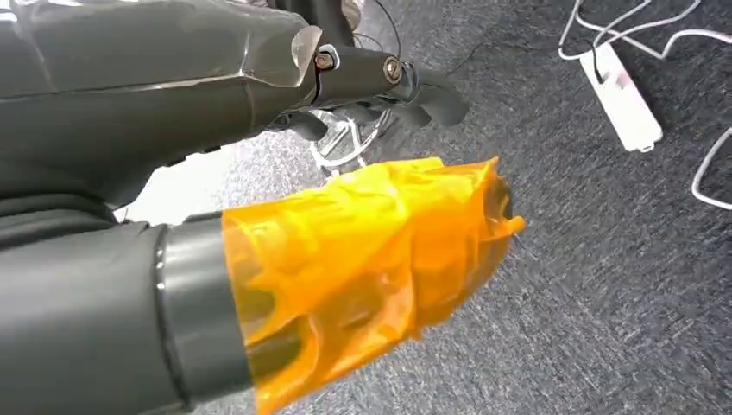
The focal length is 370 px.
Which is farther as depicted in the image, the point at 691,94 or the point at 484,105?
the point at 484,105

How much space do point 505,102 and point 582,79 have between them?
15.3cm

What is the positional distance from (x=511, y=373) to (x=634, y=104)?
49.5cm

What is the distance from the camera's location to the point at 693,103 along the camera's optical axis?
0.571m

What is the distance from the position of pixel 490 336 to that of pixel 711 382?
29.3 cm

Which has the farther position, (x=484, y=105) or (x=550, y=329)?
(x=484, y=105)

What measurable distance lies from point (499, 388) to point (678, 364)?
25.4 centimetres

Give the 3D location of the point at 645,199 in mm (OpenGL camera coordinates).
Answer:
(427, 16, -573)

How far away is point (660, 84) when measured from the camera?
24.02 inches

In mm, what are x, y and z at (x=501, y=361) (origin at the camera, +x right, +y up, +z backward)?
(222, -263, -635)

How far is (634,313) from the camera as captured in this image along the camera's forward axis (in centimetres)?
53.3

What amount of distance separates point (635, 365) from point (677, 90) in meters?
0.437

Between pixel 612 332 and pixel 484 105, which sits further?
pixel 484 105

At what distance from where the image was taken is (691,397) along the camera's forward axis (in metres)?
0.466

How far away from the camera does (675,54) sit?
609 mm

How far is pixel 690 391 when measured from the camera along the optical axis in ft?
1.539

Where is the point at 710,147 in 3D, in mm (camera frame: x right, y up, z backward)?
(500, 92, -540)

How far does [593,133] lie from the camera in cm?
65.9

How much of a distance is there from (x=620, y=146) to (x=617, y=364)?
34.9 cm

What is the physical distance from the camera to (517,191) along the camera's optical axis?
721 millimetres

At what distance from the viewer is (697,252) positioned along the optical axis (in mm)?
511
